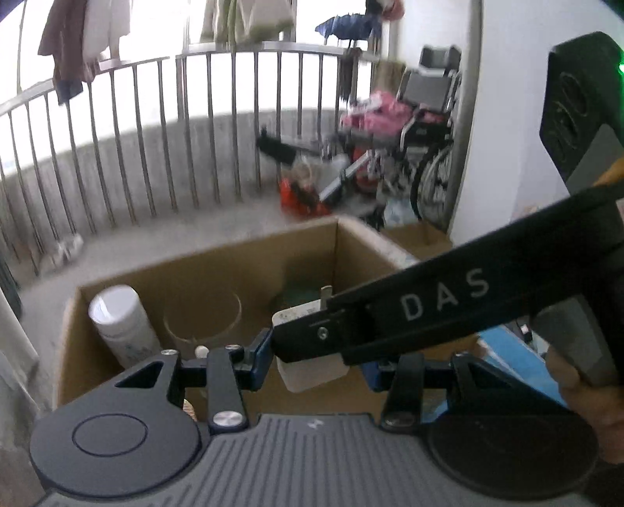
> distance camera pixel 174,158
~162.2 centimetres
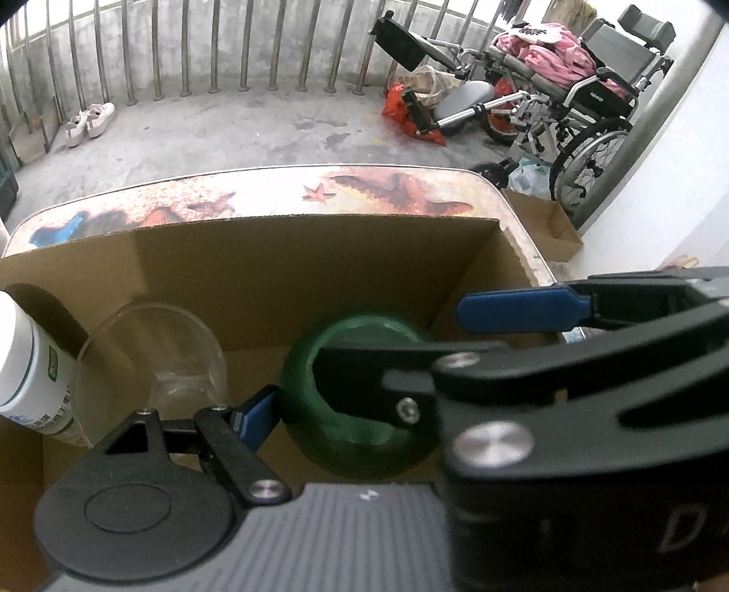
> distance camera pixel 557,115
~88.4 centimetres
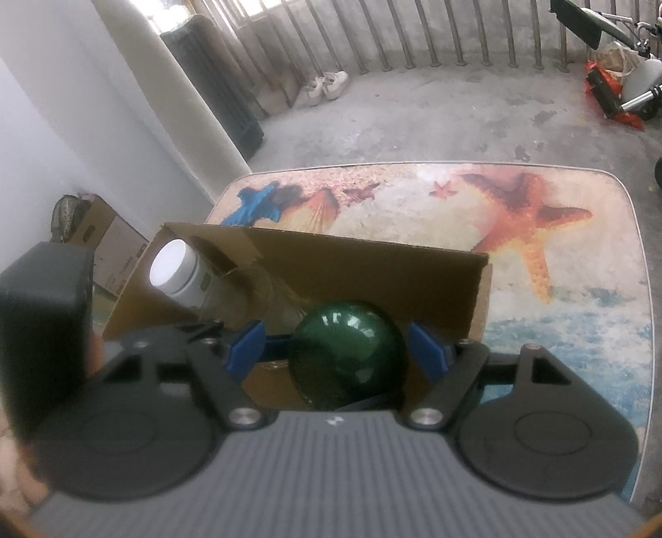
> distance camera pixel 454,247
~29.8 centimetres
